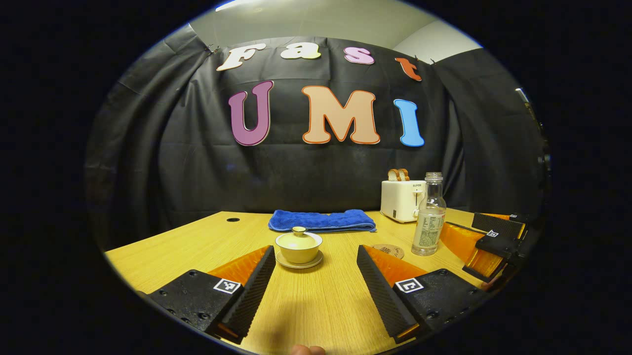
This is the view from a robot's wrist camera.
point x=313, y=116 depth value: 600 mm
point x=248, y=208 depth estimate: 688 mm
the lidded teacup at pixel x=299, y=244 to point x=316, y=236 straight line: 48 mm
